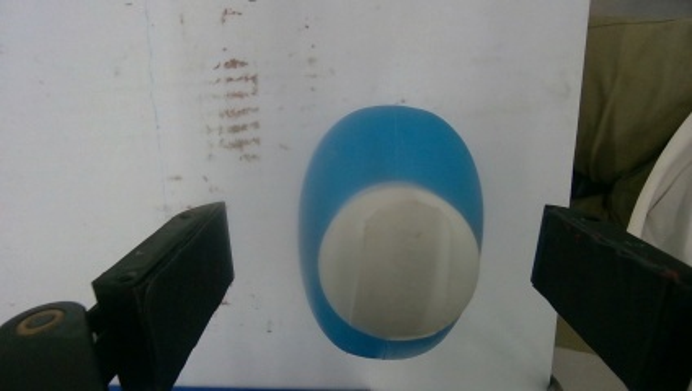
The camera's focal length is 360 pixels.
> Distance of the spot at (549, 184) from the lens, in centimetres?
The depth is 24.8 centimetres.
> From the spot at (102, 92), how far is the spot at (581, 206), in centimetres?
Looks like 47.3 centimetres.
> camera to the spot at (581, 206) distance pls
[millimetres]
The depth is 398 millimetres.
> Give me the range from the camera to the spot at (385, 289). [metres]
About 0.067 metres from the camera.
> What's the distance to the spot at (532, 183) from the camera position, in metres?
It's about 0.248 metres away.
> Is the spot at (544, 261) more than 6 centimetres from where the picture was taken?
yep
